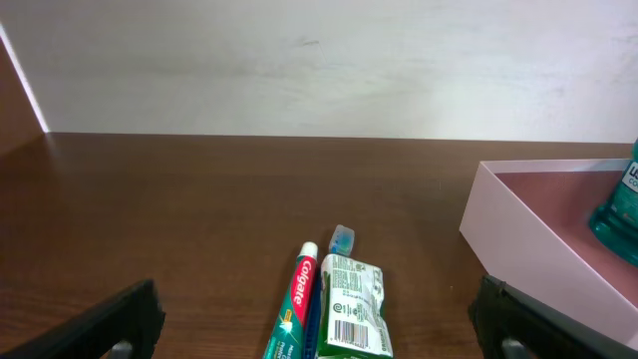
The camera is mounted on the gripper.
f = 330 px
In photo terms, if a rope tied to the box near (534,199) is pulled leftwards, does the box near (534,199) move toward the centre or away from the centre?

Toward the centre

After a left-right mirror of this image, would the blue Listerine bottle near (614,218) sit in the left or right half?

Left

